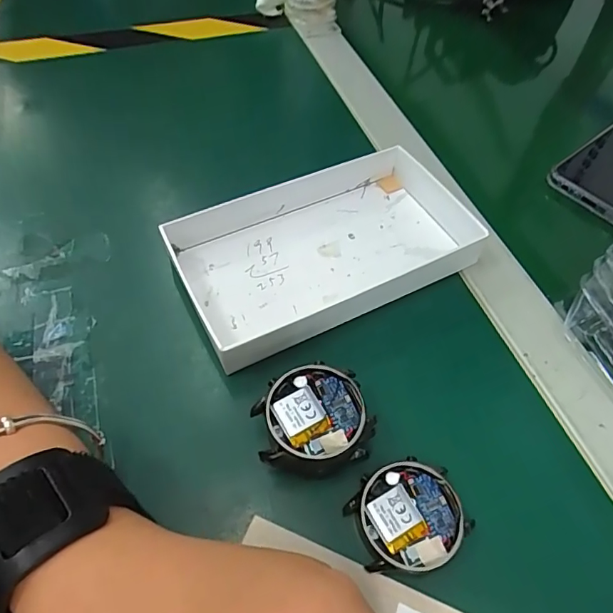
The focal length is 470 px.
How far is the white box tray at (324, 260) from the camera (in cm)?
29.1
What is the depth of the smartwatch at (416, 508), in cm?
21.0
